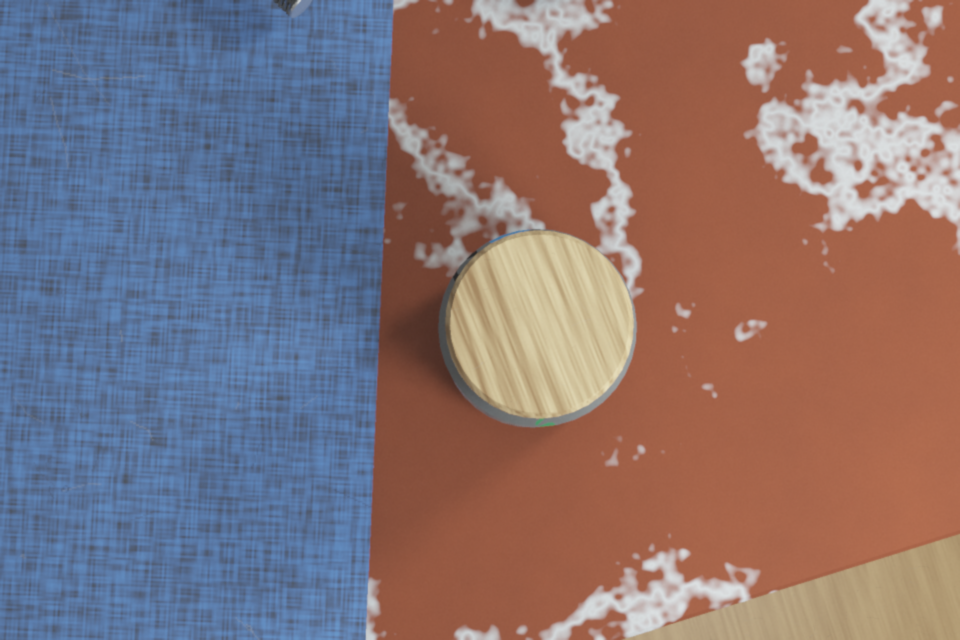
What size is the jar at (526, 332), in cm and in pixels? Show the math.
Physical size ~ 7.8 cm
Edge pixels: (449, 371), (625, 283)
Apparent size = sqrt((625 - 449)**2 + (371 - 283)**2) = 197 px
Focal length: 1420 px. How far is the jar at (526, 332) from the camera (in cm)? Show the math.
Distance = focal length * physical size / apparent size = 1420 * 7.8 / 197 = 56.2 cm
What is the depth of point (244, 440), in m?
0.642
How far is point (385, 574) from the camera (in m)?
0.638
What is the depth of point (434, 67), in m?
0.657
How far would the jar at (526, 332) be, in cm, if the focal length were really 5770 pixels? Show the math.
Distance = focal length * physical size / apparent size = 5770 * 7.8 / 197 = 228.5 cm
